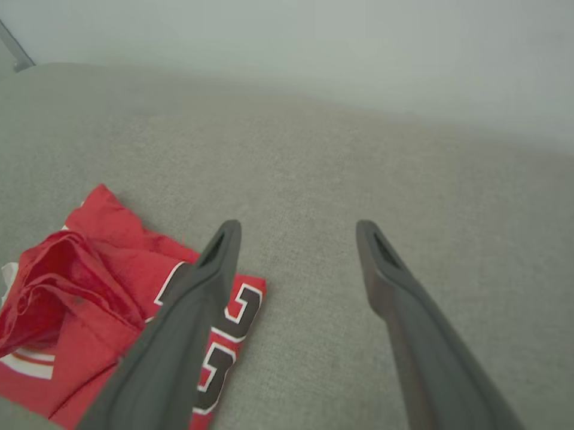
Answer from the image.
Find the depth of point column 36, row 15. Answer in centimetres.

around 71.5 cm

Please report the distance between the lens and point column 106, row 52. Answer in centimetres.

around 71.4 cm

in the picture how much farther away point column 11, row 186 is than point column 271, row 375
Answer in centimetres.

around 13.4 cm

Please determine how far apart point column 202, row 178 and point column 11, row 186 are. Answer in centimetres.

around 24.4 cm

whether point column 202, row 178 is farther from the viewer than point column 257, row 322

yes

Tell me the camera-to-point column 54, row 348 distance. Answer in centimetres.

around 23.2 cm

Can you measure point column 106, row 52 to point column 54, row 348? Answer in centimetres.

around 75.0 cm

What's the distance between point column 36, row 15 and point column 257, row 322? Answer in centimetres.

around 97.9 cm

